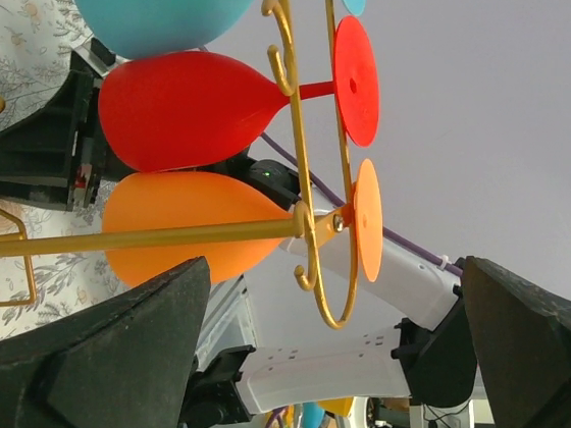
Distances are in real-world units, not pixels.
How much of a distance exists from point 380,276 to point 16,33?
16.62 inches

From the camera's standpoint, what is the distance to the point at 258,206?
0.938ft

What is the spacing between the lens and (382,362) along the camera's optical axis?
1.458 ft

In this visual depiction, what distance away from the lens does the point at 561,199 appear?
643mm

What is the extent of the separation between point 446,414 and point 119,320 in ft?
3.418

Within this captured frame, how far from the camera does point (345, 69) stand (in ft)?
0.795

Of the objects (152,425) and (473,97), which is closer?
(152,425)

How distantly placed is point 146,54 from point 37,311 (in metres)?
0.287

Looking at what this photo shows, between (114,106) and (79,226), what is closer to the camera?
(114,106)

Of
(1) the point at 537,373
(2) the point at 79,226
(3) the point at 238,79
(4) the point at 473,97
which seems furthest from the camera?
(4) the point at 473,97

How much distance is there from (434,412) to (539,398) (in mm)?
1009

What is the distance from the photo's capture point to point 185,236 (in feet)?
0.827

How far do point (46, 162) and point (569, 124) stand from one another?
2.159ft

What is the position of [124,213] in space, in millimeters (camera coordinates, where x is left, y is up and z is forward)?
(100, 0, 293)

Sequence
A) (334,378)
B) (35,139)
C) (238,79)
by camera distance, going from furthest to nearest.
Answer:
(334,378)
(35,139)
(238,79)

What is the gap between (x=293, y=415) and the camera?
0.991 metres

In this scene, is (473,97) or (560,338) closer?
(560,338)

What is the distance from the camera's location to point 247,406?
513 millimetres

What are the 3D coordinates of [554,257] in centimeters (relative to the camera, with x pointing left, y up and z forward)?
(-44.9, -7.3, 67.9)

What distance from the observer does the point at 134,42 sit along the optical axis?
0.993ft

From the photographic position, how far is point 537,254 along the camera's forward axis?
0.686 meters

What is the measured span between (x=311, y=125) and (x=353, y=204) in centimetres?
50.5

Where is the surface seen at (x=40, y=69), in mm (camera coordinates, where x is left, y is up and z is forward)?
(247, 147, 479)
